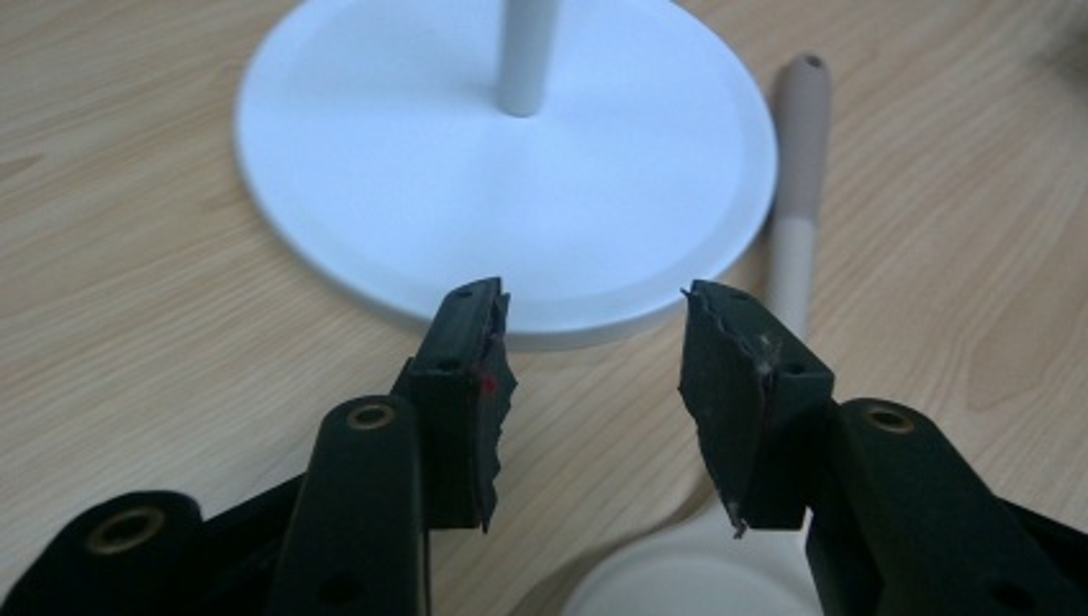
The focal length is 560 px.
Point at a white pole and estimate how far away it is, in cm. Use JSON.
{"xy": [522, 52], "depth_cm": 19.9}
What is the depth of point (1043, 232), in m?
0.237
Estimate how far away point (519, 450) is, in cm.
16.6
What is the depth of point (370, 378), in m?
0.172
